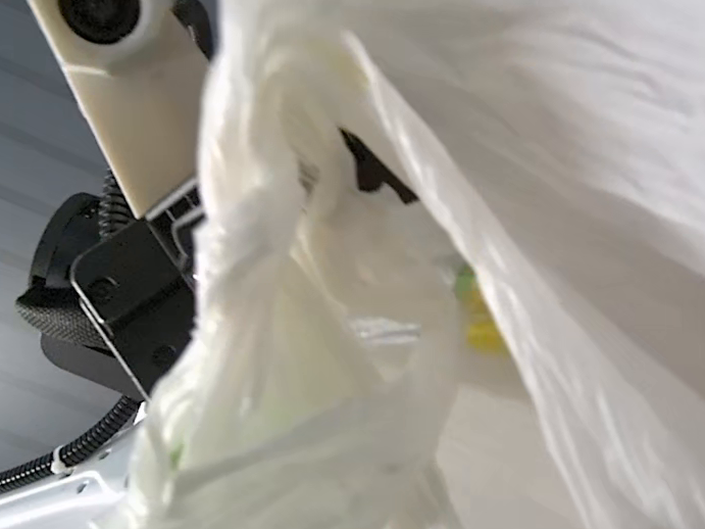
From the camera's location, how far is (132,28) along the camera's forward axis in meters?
0.217

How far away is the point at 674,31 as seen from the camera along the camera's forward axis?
2.28 inches

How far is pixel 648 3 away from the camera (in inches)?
2.30

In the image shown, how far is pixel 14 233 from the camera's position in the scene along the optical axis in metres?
0.752
